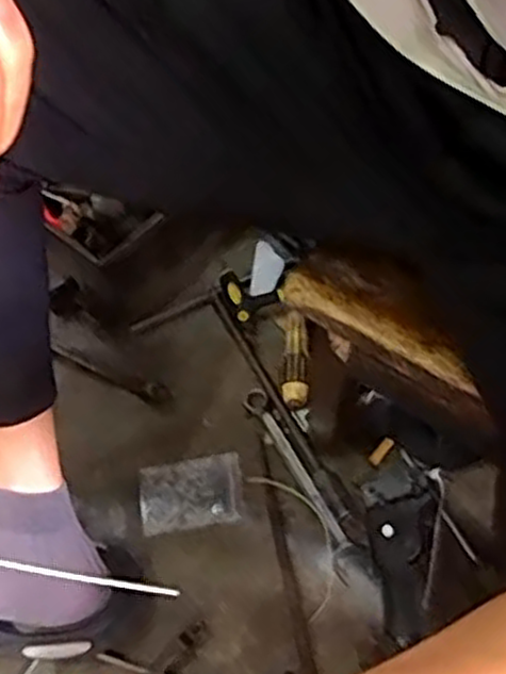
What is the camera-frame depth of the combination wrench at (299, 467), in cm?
76.8
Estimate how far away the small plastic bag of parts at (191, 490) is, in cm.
76.9
